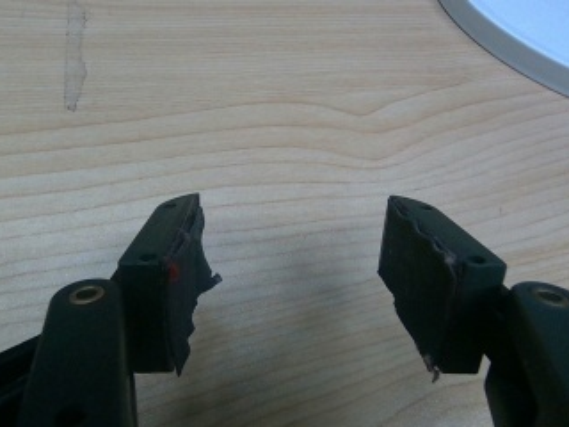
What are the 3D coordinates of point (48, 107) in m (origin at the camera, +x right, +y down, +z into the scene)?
(-0.097, -0.044, 0.151)

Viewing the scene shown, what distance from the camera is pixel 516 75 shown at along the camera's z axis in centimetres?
20.4

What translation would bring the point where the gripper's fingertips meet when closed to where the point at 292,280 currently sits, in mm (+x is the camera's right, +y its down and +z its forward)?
(0, 15, 13)

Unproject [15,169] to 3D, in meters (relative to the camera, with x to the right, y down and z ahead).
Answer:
(-0.098, -0.016, 0.133)

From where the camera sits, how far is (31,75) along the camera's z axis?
0.159 metres

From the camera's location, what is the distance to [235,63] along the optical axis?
0.181 metres

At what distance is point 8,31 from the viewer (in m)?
0.172

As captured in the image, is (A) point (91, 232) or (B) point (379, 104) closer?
(A) point (91, 232)

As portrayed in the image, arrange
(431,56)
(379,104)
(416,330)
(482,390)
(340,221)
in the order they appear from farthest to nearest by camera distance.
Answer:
1. (431,56)
2. (379,104)
3. (340,221)
4. (482,390)
5. (416,330)

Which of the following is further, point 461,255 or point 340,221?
point 340,221

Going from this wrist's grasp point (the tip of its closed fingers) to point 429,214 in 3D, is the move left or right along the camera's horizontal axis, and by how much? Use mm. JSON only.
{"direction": "right", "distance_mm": 31}

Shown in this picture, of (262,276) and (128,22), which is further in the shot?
(128,22)

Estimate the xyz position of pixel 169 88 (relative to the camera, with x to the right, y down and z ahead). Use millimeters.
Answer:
(-51, -55, 166)

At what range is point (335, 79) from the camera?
184 mm

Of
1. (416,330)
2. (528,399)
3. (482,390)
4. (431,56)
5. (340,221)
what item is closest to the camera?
(528,399)

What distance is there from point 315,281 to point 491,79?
5.86 inches

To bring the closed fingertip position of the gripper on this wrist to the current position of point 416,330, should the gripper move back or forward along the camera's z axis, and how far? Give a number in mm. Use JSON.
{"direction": "back", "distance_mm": 27}

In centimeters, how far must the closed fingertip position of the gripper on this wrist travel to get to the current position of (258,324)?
2.9

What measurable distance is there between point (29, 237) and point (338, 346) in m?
0.105

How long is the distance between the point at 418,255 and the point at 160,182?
95 millimetres

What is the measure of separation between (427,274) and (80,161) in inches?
4.92

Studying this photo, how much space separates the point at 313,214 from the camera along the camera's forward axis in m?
0.141

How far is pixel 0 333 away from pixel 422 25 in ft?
0.785

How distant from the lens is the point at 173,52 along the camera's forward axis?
0.588ft

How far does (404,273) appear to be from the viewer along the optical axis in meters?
0.090

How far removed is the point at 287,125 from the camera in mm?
164
